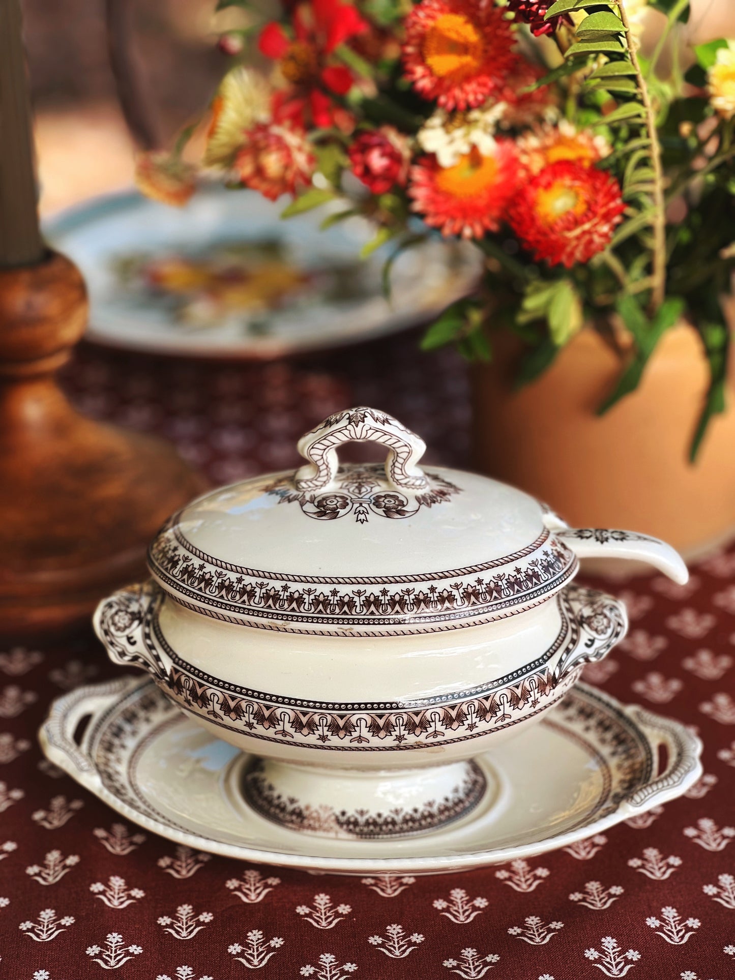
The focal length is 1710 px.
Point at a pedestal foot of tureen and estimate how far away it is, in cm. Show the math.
Position in the image: (363, 798)
Edges: (244, 796), (495, 794)
Span in pixels = sqrt((495 - 244)^2 + (796 - 794)^2) = 251 px
Physical span ≈ 9.1 cm
Depth = focal length * physical span / span in pixels = 1710 * 9.1 / 251 = 62.0 cm
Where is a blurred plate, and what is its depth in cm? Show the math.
Position in the image: (245, 276)
Edges: (48, 238), (466, 291)
Span in pixels = sqrt((466 - 48)^2 + (291 - 238)^2) = 421 px
Physical span ≈ 27.1 cm
Depth = focal length * physical span / span in pixels = 1710 * 27.1 / 421 = 110.1 cm
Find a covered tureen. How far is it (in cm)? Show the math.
Position in the image: (369, 628)
Edges: (109, 648), (682, 579)
Span in pixels = sqrt((682 - 109)^2 + (648 - 579)^2) = 577 px
Physical span ≈ 19.8 cm
Depth = focal length * physical span / span in pixels = 1710 * 19.8 / 577 = 58.7 cm
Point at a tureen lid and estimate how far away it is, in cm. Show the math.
Position in the image: (360, 543)
Edges: (152, 546), (563, 543)
Span in pixels = sqrt((563 - 152)^2 + (546 - 543)^2) = 411 px
Physical span ≈ 14.1 cm
Depth = focal length * physical span / span in pixels = 1710 * 14.1 / 411 = 58.7 cm
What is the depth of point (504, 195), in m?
0.71
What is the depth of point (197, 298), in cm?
106.2
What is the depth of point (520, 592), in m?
0.58
